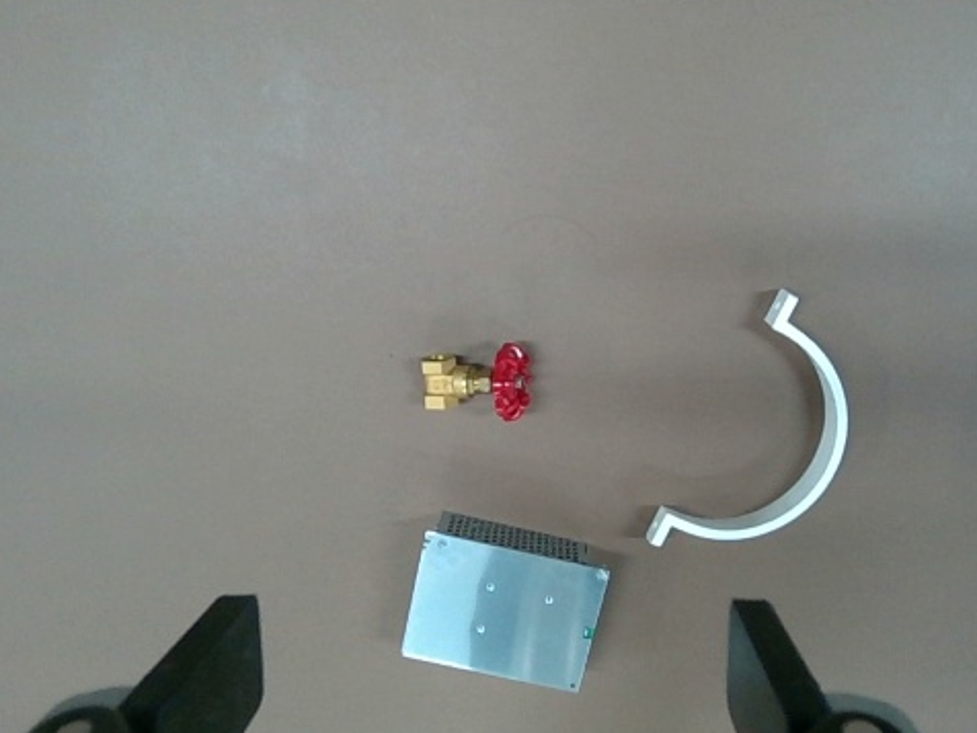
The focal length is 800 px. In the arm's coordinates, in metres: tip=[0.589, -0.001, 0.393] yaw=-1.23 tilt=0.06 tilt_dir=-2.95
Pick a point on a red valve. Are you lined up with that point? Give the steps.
Red valve: pixel (512, 368)
Where the gripper would land: (535, 346)
Offset right in the picture ≈ -0.013 m
Offset up in the picture ≈ -0.008 m
Picture right, in the arm's axes = (cos(yaw), sin(yaw)) = (cos(-1.23), sin(-1.23)) = (0.334, -0.942)
Picture up, in the arm's axes = (-sin(yaw), cos(yaw)) = (0.942, 0.334)
Move = offset right × picture right + offset up × picture up = -0.013 × (0.334, -0.942) + (-0.008) × (0.942, 0.334) = (-0.012, 0.010) m
Goal = tip + move = (0.589, -0.001) + (-0.012, 0.010) = (0.577, 0.009) m
Length of the move = √((-0.012)² + 0.010²) = 0.016 m
Lined up (within 0.02 m)? 0.016 < 0.02, so yes
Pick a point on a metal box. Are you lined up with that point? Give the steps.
Metal box: pixel (507, 598)
Where the gripper would land: (535, 346)
Offset right in the picture ≈ -0.021 m
Offset up in the picture ≈ -0.172 m
Picture right, in the arm's axes = (cos(yaw), sin(yaw)) = (cos(-1.23), sin(-1.23)) = (0.334, -0.942)
Picture up, in the arm's axes = (-sin(yaw), cos(yaw)) = (0.942, 0.334)
Move = offset right × picture right + offset up × picture up = -0.021 × (0.334, -0.942) + (-0.172) × (0.942, 0.334) = (-0.169, -0.038) m
Goal = tip + move = (0.589, -0.001) + (-0.169, -0.038) = (0.420, -0.039) m
Length of the move = √((-0.169)² + (-0.038)²) = 0.173 m
Lined up (within 0.02 m)? 0.173 ≥ 0.02, so no
